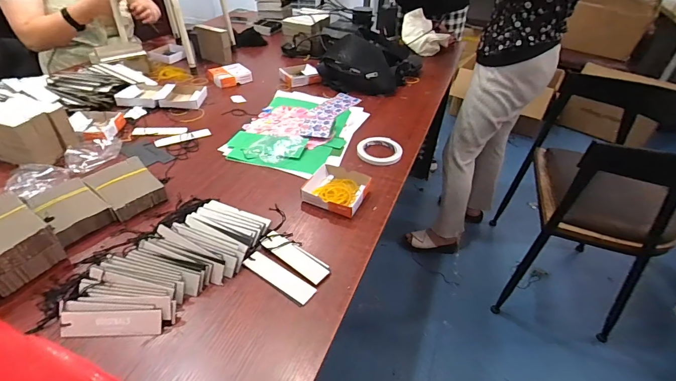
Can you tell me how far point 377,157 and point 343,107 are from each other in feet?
0.88

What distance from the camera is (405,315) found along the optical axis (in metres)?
1.32

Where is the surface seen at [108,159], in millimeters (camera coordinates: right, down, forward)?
(-498, -67, 758)

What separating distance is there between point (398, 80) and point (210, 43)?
0.69 meters

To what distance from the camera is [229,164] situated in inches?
30.59

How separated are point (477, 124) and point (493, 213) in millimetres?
657

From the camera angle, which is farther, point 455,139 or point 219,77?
point 455,139

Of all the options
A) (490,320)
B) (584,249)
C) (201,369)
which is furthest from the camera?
(584,249)

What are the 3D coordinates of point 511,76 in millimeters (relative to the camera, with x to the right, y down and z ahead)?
(589, -387, 1192)

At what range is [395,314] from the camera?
1.31 m

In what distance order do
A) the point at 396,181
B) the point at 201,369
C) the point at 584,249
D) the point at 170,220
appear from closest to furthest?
the point at 201,369 < the point at 170,220 < the point at 396,181 < the point at 584,249

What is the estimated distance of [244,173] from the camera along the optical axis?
2.490 feet

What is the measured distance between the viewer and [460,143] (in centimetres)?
135.5

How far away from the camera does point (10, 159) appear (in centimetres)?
74.8

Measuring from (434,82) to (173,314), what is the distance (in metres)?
1.10

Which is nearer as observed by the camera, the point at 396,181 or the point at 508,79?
the point at 396,181

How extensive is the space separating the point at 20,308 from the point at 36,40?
3.860ft

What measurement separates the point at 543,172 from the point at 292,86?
94.2 centimetres

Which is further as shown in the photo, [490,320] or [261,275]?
[490,320]

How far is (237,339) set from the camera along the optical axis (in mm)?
475

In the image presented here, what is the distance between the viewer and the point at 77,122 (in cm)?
86.3

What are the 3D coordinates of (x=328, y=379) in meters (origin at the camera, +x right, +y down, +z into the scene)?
(-0.031, 0.603, 1.119)

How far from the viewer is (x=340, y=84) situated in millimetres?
1141
